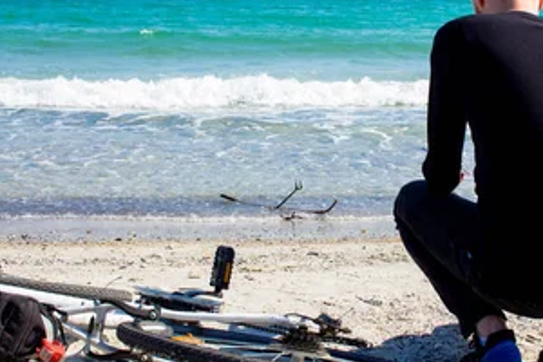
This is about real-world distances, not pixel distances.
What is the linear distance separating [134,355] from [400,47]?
19553 mm

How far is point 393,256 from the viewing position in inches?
204

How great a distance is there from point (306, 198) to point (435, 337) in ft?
10.1

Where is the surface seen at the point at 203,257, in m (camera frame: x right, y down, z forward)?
(-0.39, 0.44, 5.20)

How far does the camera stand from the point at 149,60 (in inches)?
760

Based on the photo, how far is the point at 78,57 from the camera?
1959 cm

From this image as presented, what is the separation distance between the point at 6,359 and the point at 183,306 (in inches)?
38.0

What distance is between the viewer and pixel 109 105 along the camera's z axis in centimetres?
1210

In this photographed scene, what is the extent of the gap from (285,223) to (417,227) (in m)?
3.07

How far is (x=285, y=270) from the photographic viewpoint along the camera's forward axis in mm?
4842

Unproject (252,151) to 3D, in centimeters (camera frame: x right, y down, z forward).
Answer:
(-18, -29, 861)

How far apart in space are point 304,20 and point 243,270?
25.9 m

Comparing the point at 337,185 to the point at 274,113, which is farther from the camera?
the point at 274,113

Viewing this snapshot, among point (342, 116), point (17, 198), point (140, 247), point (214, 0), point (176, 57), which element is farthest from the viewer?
point (214, 0)

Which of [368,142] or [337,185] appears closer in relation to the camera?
[337,185]

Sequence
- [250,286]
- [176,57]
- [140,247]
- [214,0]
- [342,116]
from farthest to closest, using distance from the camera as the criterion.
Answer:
[214,0] > [176,57] > [342,116] > [140,247] > [250,286]

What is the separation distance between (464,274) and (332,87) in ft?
37.2

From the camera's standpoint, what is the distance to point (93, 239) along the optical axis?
227 inches

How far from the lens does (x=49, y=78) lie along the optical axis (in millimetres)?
15864

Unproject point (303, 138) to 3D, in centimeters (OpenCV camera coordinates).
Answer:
(34, -45, 931)

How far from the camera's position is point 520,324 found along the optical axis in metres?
3.86

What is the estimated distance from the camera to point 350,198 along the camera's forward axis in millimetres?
6764
